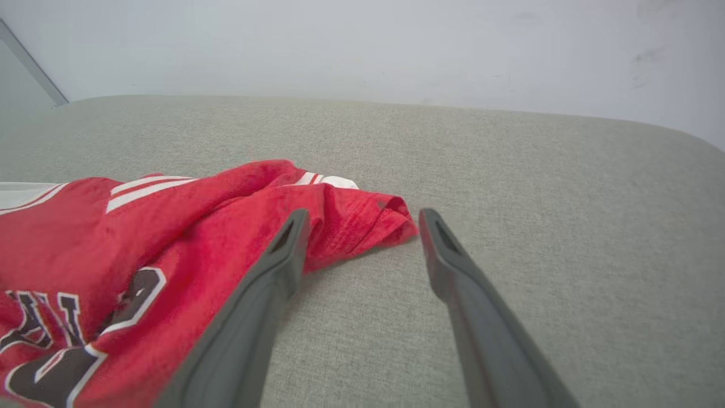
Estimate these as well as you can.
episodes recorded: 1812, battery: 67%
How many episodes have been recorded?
1812 episodes have been recorded.

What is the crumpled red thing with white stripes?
Jersey

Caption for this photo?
Red jersey on a grey surface

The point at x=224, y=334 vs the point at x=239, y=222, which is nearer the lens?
I'd say the point at x=224, y=334.

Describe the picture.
A crumpled red garment with white stripes and black-and-white lettering lies on a grey surface in front of a pale wall, with two dark gripper fingers in the foreground.

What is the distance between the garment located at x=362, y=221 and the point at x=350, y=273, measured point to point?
Close to 4.0 centimeters.

